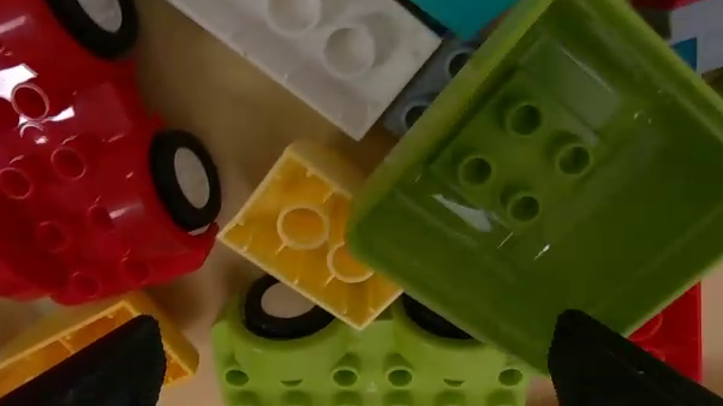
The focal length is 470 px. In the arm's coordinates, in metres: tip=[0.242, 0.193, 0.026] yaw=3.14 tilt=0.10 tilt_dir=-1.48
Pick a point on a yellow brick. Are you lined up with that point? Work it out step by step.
Yellow brick: pixel (305, 224)
Going straight down, the gripper lands at: (359, 275)
Error right in the picture ~ -0.013 m
Error up in the picture ~ 0.011 m
Picture right, in the arm's axes = (cos(yaw), sin(yaw)) = (cos(3.14), sin(3.14)) = (-1.000, 0.002)
Picture up, in the arm's axes = (-sin(yaw), cos(yaw)) = (-0.002, -1.000)
Move = error right * picture right + error up * picture up = -0.013 * (-1.000, 0.002) + 0.011 * (-0.002, -1.000) = (0.013, -0.011) m
Target = tip + move = (0.242, 0.193) + (0.013, -0.011) = (0.255, 0.182) m
Distance to move = sqrt(0.013**2 + (-0.011)**2) = 0.017 m
Lined up (within 0.02 m)? 0.017 < 0.02, so yes
